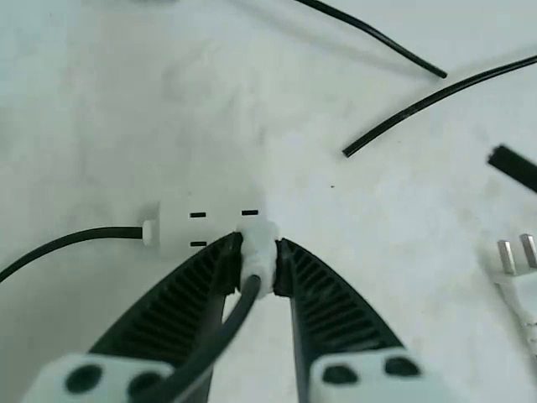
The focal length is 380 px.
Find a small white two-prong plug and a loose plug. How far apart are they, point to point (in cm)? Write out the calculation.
Small white two-prong plug: pixel (258, 247), depth ≈ 12.6 cm
Loose plug: pixel (523, 294), depth ≈ 18.1 cm
Gap across the image ≈ 12.7 cm
Depth gap = 18.1 − 12.6 = 5.5 cm
Total distance = √(gap across the image² + depth gap²) = √(12.7² + 5.5²) = 13.8 cm
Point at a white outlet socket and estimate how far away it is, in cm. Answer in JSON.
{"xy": [200, 227], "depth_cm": 17.7}
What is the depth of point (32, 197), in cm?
17.4
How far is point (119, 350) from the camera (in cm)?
8.1
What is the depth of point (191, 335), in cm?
8.9
